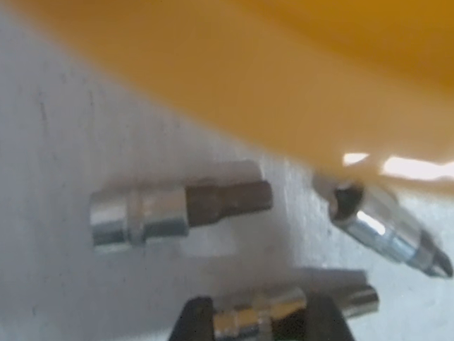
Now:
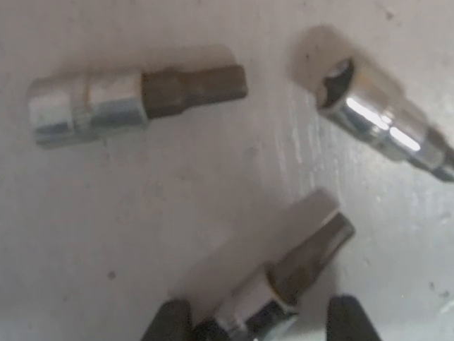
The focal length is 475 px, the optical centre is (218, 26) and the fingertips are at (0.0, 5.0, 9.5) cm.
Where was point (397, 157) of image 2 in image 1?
[396, 260]
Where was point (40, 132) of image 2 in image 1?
[98, 237]
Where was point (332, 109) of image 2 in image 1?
[344, 221]
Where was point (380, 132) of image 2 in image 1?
[383, 240]
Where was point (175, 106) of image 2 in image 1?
[213, 217]
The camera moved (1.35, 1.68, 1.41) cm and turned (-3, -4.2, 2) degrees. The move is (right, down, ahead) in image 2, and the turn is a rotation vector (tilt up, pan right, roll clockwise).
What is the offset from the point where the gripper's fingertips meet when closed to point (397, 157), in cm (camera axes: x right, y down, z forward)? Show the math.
Match in image 1: (396, 260)
Lens distortion: small, but non-square pixels can throw off triangulation
Depth by eye ≈ 8.4 cm
Right of the camera = (x − centre x) × depth ÷ focal length = (397 − 218) × 8.4 ÷ 475 = 3.2 cm
Down from the camera = (y − centre y) × depth ÷ focal length = (157 − 26) × 8.4 ÷ 475 = 2.3 cm
From the fingertips = (right, down, depth) − fingertips = (3.2, 2.3, 8.4) − (0.0, 5.0, 9.5) = (3.2, -2.7, -1.1) cm
If I closed now, would that point be between the fingertips? no
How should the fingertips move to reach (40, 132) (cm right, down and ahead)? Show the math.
Match in image 1: (98, 237)
Lens distortion: small
With the camera's turn undone = (98, 237) rotated by (3, 4.2, -2) degrees = (143, 208)
Parallax in x = 143 − 40 = 103 px
Pixels from centre = 143 − 218 = -75 px
Depth = (focal length × move right − pixels from centre × move ahead) ÷ parallax = (475 × 1.35 − (-75) × 1.41) ÷ 103 = (641.25 − (-105.75)) ÷ 103 = 747 ÷ 103 = 7.3 cm
Right of the camera = (x − centre x) × depth ÷ focal length = (40 − 218) × 7.3 ÷ 475 = -2.7 cm
Down from the camera = (y − centre y) × depth ÷ focal length = (132 − 26) × 7.3 ÷ 475 = 1.6 cm
From the fingertips = (right, down, depth) − fingertips = (-2.7, 1.6, 7.3) − (0.0, 5.0, 9.5) = (-2.7, -3.4, -2.2) cm
If I closed now, would that point be between the fingertips? no
